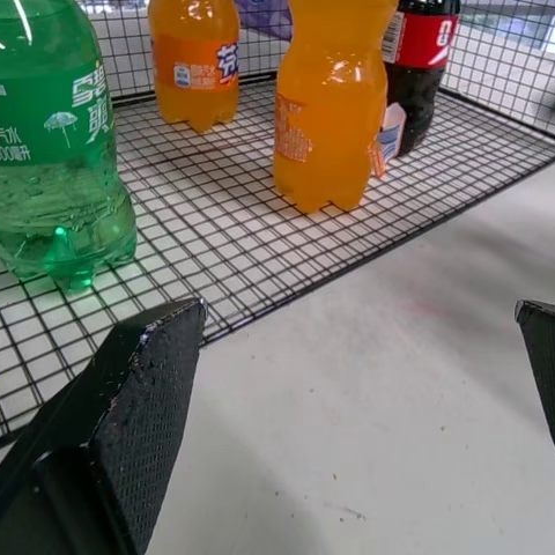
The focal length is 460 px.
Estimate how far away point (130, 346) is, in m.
0.07
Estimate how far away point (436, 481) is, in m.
0.16
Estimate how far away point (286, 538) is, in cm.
13.8
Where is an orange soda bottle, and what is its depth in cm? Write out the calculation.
Pixel: (194, 31)
Edge pixels: (155, 65), (237, 65)
Apparent span = 237 - 155 = 82 px
True span ~ 5.6 cm
Distance from the camera = focal length * true span / apparent span = 460 * 5.6 / 82 = 31.4 cm
